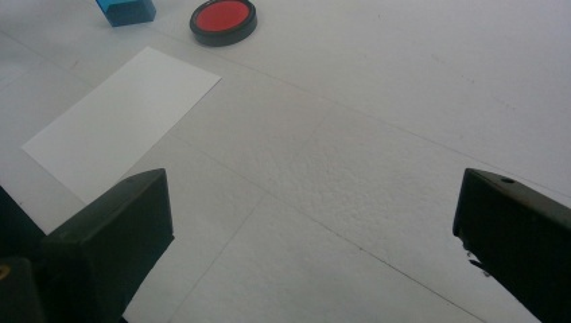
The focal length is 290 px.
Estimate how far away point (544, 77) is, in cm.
22.0
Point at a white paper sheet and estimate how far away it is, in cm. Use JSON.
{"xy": [96, 140], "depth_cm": 24.1}
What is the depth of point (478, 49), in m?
0.245
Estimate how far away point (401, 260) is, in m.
0.164
